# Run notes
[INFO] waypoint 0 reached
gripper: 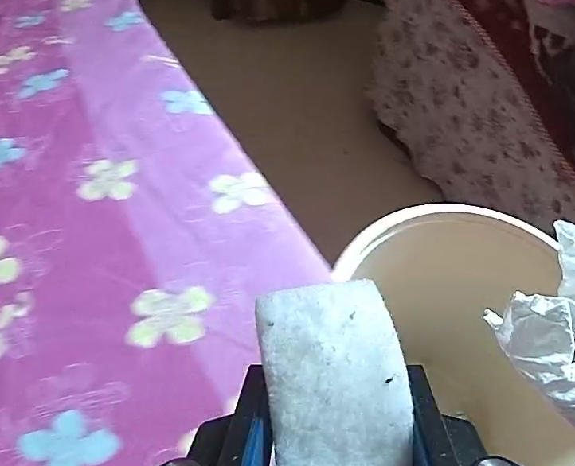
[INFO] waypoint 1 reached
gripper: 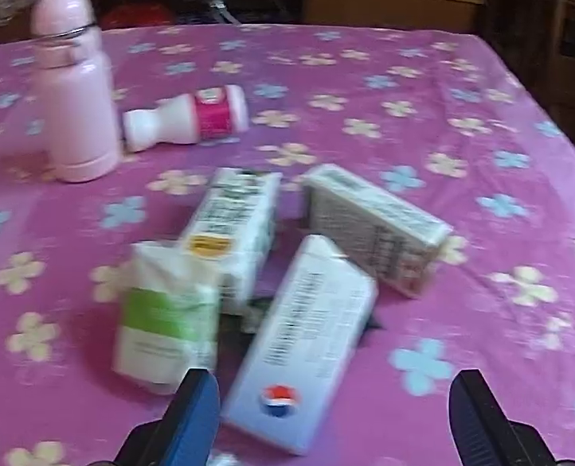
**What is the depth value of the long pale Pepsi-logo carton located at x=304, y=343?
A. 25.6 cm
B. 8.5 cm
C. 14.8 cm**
A

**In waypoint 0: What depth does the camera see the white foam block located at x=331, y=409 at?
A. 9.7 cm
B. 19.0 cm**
A

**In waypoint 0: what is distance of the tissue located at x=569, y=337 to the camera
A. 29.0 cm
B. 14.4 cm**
B

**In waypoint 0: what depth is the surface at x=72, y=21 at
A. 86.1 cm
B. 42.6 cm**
B

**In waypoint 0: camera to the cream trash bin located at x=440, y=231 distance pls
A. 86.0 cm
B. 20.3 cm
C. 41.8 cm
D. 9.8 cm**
C

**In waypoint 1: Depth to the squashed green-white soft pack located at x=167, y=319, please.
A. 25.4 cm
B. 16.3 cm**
A

